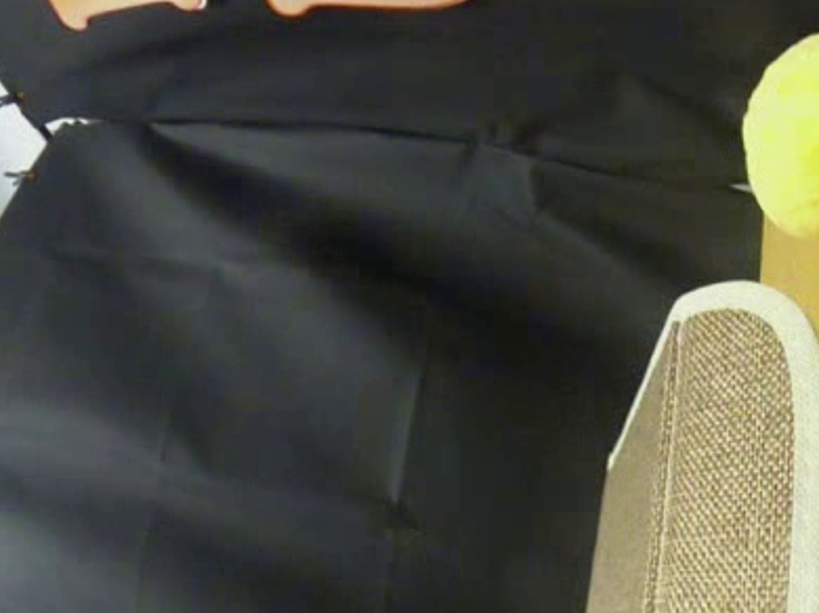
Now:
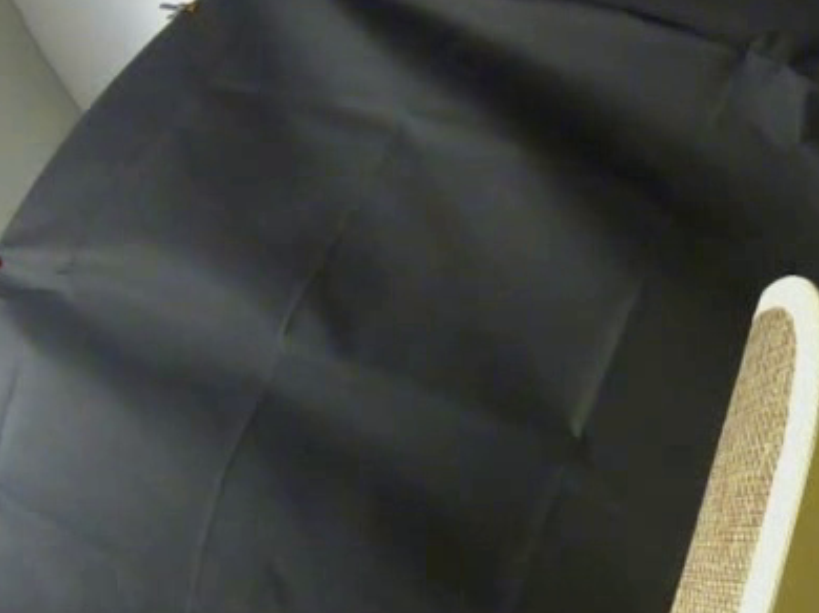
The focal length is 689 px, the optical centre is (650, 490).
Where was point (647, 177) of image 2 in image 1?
[412, 275]
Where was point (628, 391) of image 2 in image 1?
[428, 457]
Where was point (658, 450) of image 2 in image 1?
[462, 501]
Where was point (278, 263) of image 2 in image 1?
[143, 400]
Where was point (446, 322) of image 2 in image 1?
[278, 427]
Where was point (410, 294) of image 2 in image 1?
[247, 409]
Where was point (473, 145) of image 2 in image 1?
[272, 275]
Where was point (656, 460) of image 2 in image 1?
[462, 510]
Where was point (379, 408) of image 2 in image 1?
[241, 505]
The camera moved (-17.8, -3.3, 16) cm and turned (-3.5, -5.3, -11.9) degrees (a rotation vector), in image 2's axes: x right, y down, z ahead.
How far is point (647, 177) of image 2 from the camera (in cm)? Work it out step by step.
In image 1: (412, 275)
Lens distortion: too large to triangulate
Estimated depth ≈ 78.6 cm
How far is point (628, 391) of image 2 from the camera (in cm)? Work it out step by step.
In image 1: (428, 457)
Lens distortion: too large to triangulate
Estimated depth ≈ 79.5 cm
